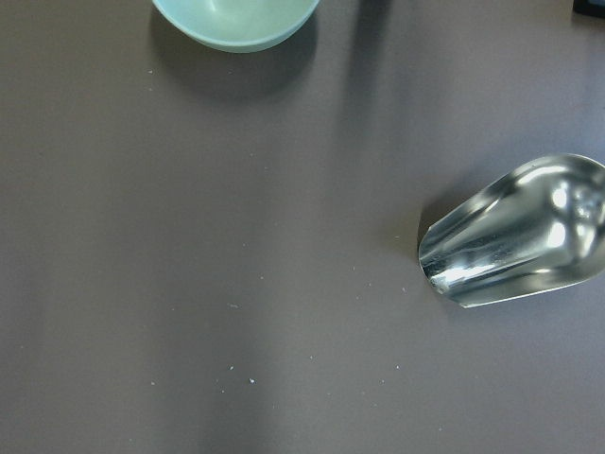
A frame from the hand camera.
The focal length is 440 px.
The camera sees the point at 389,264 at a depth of 35.6 cm.
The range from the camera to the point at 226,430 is 35.1 cm.
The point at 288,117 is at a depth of 35.7 cm.
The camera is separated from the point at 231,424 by 35.1 cm.
